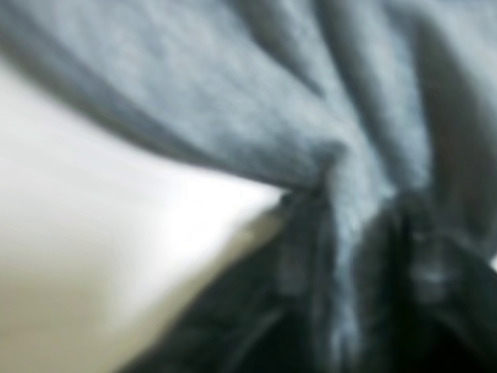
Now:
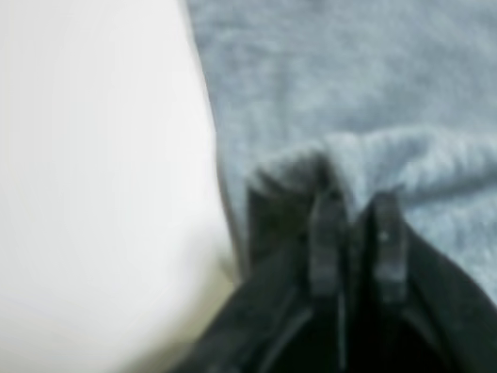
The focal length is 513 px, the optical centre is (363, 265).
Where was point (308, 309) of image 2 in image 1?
on the gripper
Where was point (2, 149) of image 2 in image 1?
out of view
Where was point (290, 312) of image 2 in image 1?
on the gripper
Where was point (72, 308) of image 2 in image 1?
out of view
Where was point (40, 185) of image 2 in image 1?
out of view
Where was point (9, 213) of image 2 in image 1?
out of view
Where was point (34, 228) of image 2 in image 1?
out of view
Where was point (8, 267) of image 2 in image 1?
out of view
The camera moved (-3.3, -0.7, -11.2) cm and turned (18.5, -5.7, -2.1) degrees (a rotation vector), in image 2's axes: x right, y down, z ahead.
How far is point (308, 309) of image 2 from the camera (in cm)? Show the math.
In image 1: it moves with the camera, so can't triangulate
Estimated depth ≈ 8.7 cm
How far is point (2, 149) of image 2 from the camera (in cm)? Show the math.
In image 1: out of view, so can't triangulate
Estimated depth ≈ 17.9 cm
